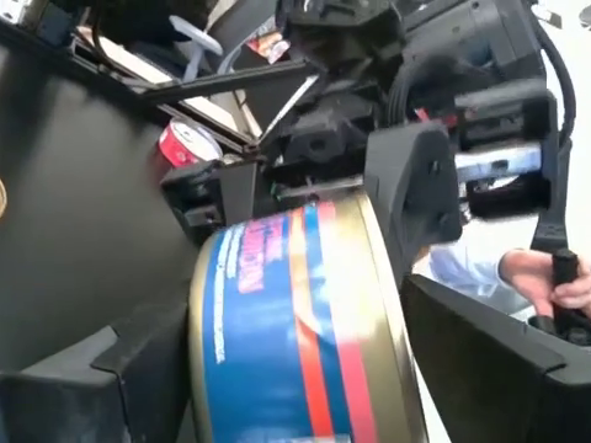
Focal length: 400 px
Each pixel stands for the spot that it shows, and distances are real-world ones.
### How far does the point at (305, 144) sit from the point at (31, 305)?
I get 22.3 cm.

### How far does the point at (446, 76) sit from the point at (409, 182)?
I get 9.5 cm.

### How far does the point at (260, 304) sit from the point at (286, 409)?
I get 2.1 cm.

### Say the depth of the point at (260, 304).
Roughly 8.4 cm.

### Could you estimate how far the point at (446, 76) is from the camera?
Estimated at 21.8 cm.

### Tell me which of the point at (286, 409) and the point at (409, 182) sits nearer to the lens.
It looks like the point at (286, 409) is nearer.

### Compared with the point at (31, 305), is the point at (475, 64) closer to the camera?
Yep

